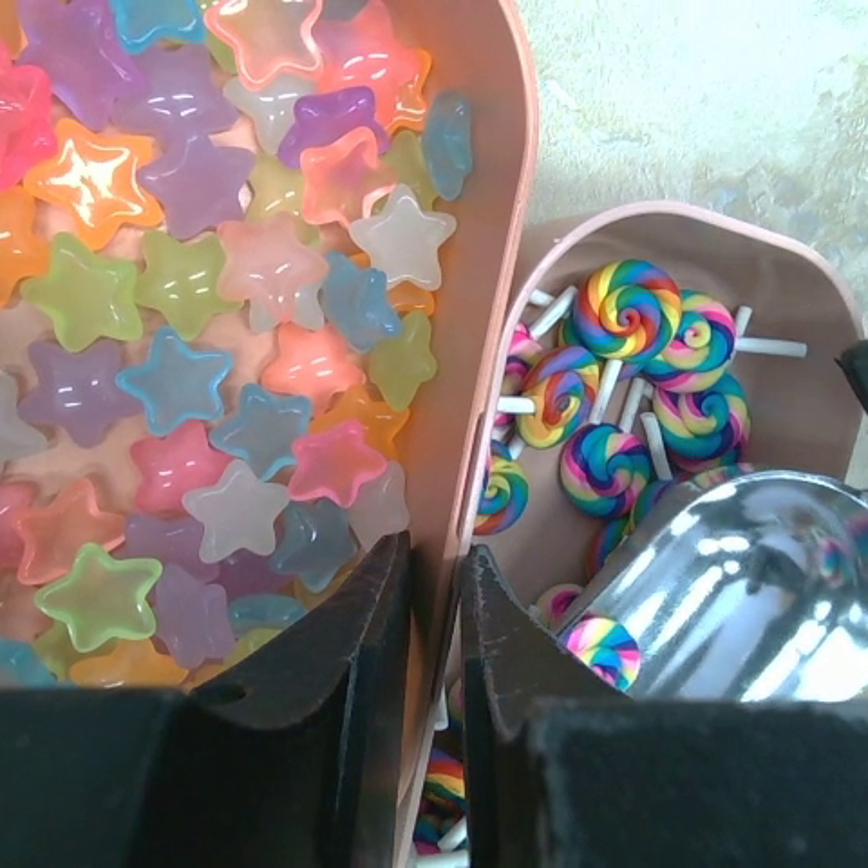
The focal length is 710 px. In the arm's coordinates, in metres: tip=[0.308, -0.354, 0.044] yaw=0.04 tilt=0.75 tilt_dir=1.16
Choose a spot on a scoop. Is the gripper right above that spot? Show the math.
Scoop: at (758, 586)
Spot straight below the gripper: (435, 556)
Error right in the image ≈ 0.080 m
Error up in the image ≈ -0.015 m
Image right, in the arm's axes = (cos(yaw), sin(yaw)) = (cos(0.04), sin(0.04)) = (0.999, 0.040)
Image up, in the arm's axes = (-sin(yaw), cos(yaw)) = (-0.040, 0.999)
Move = error right * image right + error up * image up = 0.080 * (0.999, 0.040) + (-0.015) * (-0.040, 0.999) = (0.081, -0.012) m
Target = tip + move = (0.308, -0.354) + (0.081, -0.012) = (0.389, -0.366) m
Length of the move = sqrt(0.081^2 + (-0.012)^2) = 0.082 m
Lined up (within 0.02 m)? 0.082 >= 0.02, so no
